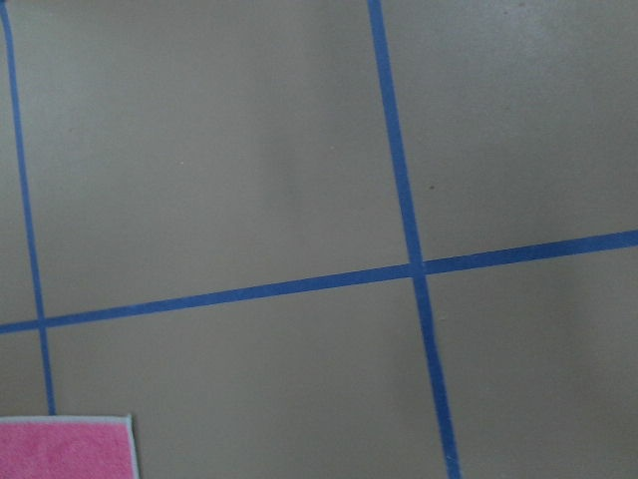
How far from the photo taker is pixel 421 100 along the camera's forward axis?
0.34m

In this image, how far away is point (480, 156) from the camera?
328 millimetres

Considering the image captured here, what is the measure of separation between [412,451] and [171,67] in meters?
0.39

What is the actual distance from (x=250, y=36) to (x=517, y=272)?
0.952 ft

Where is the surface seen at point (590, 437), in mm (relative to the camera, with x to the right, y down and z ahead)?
(180, 132, 303)

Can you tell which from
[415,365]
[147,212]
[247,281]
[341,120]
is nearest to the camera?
[415,365]

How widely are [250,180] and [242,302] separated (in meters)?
0.10

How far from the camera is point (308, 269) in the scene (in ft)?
1.22

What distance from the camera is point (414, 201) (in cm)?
34.4

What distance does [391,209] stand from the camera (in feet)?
1.15

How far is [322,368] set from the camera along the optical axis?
0.37m

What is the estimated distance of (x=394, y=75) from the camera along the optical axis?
1.153 feet

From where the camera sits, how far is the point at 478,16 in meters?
0.33

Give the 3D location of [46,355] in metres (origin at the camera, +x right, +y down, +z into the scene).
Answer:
(-0.282, 0.122, 0.474)

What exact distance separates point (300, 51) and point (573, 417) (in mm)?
339

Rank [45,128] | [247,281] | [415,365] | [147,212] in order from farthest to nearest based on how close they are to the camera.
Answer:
[45,128] → [147,212] → [247,281] → [415,365]

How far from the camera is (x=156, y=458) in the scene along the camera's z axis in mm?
423

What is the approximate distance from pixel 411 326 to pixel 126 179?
0.30 meters

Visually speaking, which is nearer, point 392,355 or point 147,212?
point 392,355

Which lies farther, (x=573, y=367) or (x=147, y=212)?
(x=147, y=212)

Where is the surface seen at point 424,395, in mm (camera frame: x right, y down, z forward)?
(77, 116, 338)

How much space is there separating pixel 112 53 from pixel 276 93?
0.19 m

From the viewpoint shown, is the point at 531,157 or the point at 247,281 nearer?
the point at 531,157
